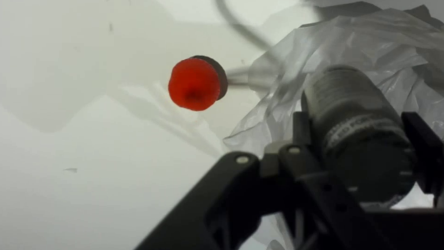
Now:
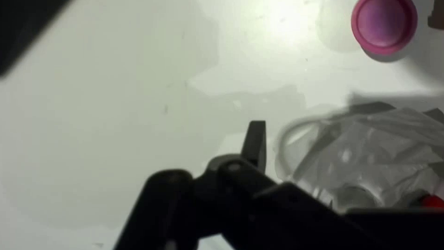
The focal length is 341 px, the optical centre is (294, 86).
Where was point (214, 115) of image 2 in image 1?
[172, 31]
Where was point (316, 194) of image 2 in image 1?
[295, 106]
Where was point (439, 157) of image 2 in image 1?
[423, 60]
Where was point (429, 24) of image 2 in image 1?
out of view
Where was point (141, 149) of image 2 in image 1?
[95, 76]
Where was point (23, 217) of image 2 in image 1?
out of view
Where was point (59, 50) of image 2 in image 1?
out of view
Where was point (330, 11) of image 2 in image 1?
out of view
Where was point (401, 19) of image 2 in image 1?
out of view
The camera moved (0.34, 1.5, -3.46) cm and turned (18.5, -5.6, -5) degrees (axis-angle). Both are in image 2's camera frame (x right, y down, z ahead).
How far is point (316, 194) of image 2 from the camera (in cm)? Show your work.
Same point in image 1: (295, 106)
Lens distortion: small
With the camera's turn undone = (295, 106) rotated by (-18.5, 5.6, 5) degrees = (323, 225)
Parallax in y = 225 - 194 = 31 px
Pixels from centre = 225 - 86 = 139 px
Depth = (focal length * move down - pixels from centre * move ahead) / parallax = (341 * 1.5 - 139 * (-3.46)) / 31 = (511.5 - (-480.94)) / 31 = 992.44 / 31 = 32.0 cm
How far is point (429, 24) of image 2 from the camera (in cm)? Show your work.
Same point in image 1: out of view, so can't triangulate
Depth by eye ≈ 31.7 cm
